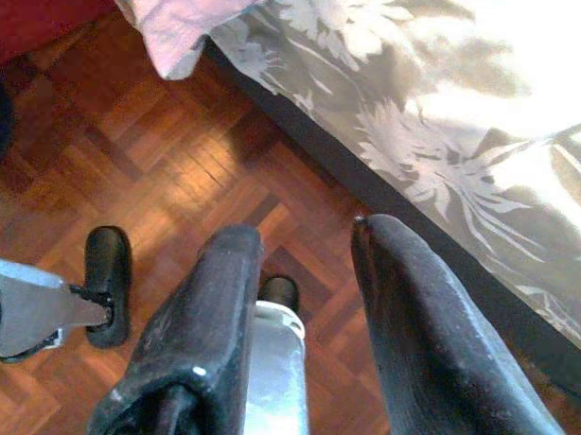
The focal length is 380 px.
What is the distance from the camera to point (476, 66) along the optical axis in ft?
0.77

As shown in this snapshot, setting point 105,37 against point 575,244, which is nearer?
point 575,244

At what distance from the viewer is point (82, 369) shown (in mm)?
667

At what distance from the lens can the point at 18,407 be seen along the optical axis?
669mm

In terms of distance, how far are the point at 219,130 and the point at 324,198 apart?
0.725 feet

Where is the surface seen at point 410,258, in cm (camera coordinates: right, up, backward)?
(2.3, -0.8, -7.3)

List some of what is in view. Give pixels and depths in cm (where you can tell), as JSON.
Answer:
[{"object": "pink blanket", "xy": [180, 19]}, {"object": "grey flower-patterned sheet", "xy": [417, 113], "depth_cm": 27.2}]

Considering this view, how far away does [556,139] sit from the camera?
0.24 metres

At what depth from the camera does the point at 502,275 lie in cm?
35.3

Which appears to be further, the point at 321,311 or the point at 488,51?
the point at 321,311

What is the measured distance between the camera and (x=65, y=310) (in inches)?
18.50

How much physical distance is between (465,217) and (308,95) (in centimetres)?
18.6

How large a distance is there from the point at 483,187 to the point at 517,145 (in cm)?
4.5

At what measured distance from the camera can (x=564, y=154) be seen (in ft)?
0.79

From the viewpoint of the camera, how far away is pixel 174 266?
671 millimetres

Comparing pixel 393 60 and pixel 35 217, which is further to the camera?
pixel 35 217

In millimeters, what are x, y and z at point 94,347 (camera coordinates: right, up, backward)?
(-347, -230, -668)

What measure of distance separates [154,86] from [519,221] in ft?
2.00
